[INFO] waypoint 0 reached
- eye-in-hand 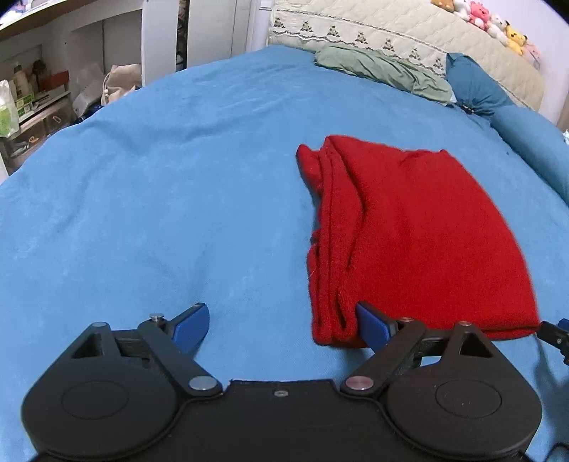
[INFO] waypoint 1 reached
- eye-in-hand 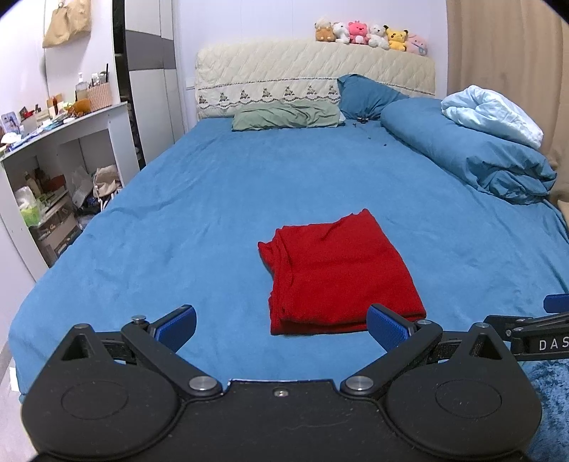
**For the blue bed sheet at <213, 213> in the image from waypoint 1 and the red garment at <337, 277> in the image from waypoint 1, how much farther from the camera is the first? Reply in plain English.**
7.5 in behind.

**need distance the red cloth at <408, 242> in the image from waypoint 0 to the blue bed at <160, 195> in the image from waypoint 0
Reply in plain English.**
Just about 8.1 in.

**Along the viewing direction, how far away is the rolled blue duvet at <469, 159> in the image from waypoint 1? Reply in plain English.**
26.1 in from the camera.

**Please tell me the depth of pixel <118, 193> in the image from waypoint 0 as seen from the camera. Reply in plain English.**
Roughly 7.6 in from the viewpoint.

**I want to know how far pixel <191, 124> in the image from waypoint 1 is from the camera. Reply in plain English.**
I'd estimate 68.6 in.

